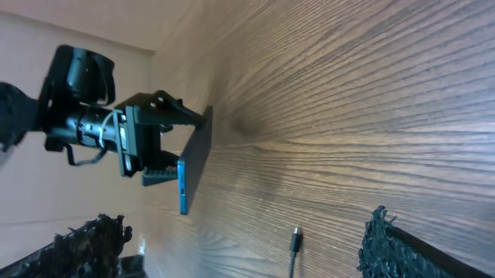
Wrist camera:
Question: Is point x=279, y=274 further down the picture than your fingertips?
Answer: Yes

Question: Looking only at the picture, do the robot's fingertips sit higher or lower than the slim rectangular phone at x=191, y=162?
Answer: Lower

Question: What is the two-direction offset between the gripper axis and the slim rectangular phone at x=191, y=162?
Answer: Left 0.058 m, down 0.064 m

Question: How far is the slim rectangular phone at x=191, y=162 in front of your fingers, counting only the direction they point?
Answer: Roughly 0.161 m

